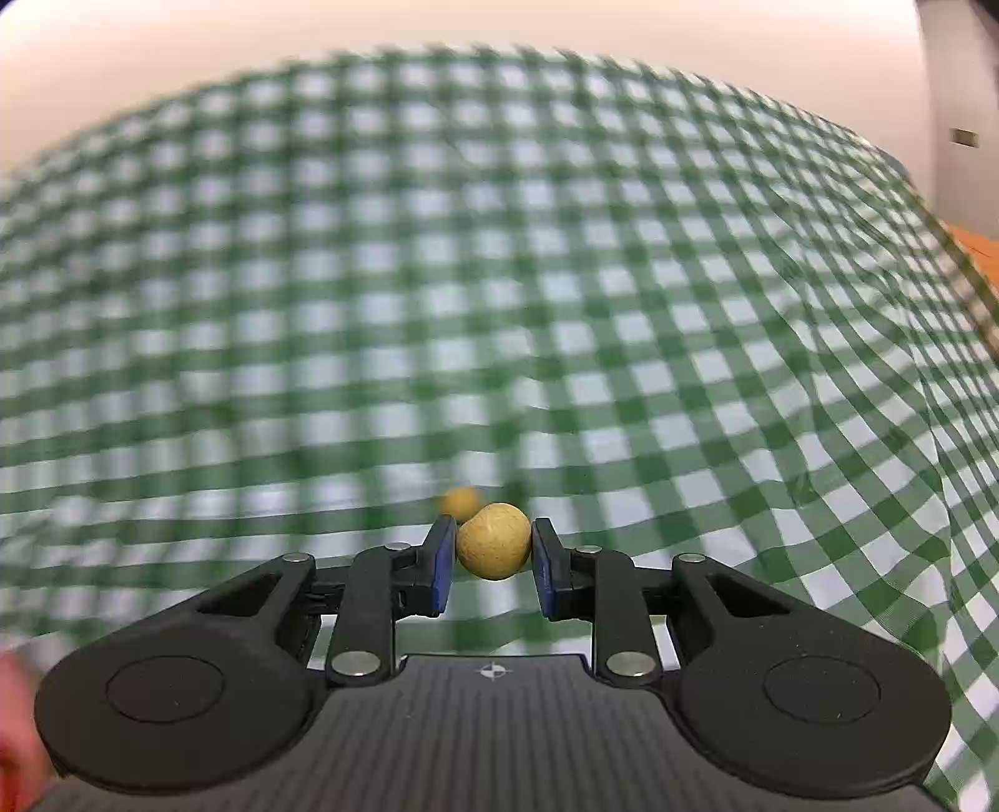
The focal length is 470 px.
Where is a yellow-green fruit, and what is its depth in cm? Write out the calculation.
Location: (494, 539)
Endpoints: (466, 568), (526, 516)
Apparent size = √((526 − 466)² + (568 − 516)²) = 79 px
Actual size ≈ 2.4 cm
Distance = focal length × actual size / apparent size = 470 × 2.4 / 79 = 14.3 cm
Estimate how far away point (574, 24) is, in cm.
50.9
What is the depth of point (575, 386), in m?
0.41
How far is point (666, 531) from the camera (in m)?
0.31
